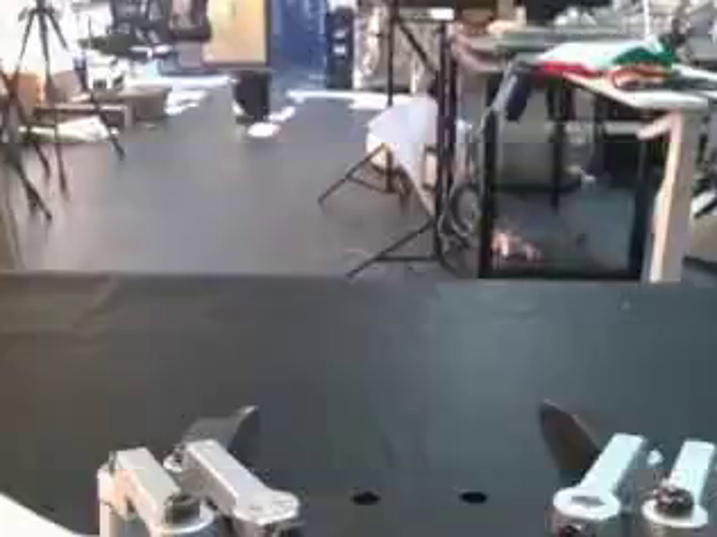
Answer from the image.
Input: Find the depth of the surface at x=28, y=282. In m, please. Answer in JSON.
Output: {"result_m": 0.652}
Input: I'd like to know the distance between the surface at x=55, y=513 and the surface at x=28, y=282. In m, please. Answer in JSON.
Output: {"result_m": 0.330}
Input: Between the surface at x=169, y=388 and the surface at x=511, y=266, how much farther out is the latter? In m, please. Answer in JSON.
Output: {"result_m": 2.348}
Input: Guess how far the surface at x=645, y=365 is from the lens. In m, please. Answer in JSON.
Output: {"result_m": 0.501}
